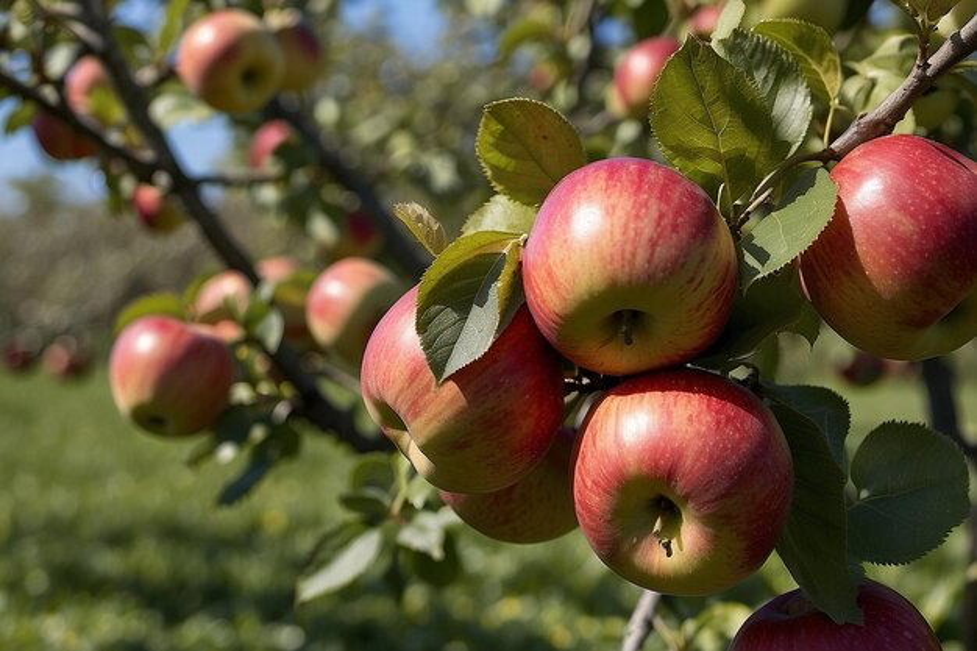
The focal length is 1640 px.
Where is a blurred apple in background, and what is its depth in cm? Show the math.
Position in the image: (231, 61)
Edges: (184, 33), (277, 89)
Size in the image = √((277 − 184)² + (89 − 33)²) = 109 px
True size ≈ 7.8 cm
Distance from the camera = focal length × true size / size in the image = 1640 × 7.8 / 109 = 117.4 cm
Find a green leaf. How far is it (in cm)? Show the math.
Position in the image: (817, 520)
Edges: (798, 411), (835, 622)
Size in the image = √((835 − 798)² + (622 − 411)²) = 214 px
True size ≈ 7.6 cm
Distance from the camera = focal length × true size / size in the image = 1640 × 7.6 / 214 = 58.2 cm
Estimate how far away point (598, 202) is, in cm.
56.1
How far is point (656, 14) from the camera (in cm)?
105.6
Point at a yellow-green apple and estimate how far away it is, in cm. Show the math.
Position in the image: (682, 481)
Edges: (642, 375), (723, 589)
Size in the image = √((723 − 642)² + (589 − 375)²) = 229 px
True size ≈ 7.8 cm
Distance from the camera = focal length × true size / size in the image = 1640 × 7.8 / 229 = 55.9 cm
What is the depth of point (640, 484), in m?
0.564
